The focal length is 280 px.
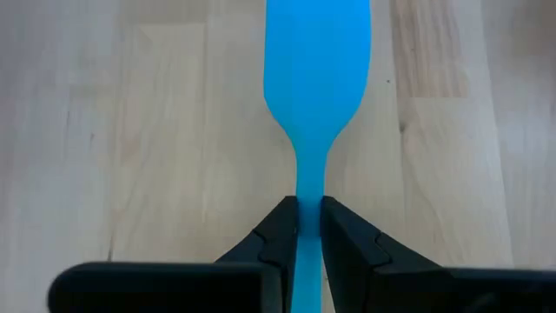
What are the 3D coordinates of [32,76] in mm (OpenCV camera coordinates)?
(-124, -41, 139)

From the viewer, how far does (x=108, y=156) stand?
0.437ft

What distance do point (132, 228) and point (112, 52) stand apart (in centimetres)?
8.8

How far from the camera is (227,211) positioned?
129 millimetres

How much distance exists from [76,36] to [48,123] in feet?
0.151

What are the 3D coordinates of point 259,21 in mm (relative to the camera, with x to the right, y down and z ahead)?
(-11, -70, 143)

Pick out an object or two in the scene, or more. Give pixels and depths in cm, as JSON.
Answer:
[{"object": "blue spatula", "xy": [317, 60], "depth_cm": 10.8}]

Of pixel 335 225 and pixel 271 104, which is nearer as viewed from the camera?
pixel 335 225

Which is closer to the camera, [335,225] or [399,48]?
[335,225]

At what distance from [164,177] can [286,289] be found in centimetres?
9.0

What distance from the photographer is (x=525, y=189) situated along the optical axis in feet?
0.427

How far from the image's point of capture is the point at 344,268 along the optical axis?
7.5cm

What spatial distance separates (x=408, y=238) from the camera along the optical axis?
127 millimetres

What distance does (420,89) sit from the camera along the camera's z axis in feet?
0.450

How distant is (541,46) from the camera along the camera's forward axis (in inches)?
5.53

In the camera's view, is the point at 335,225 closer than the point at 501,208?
Yes

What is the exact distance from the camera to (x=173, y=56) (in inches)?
5.52

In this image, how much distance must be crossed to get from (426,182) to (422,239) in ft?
0.086
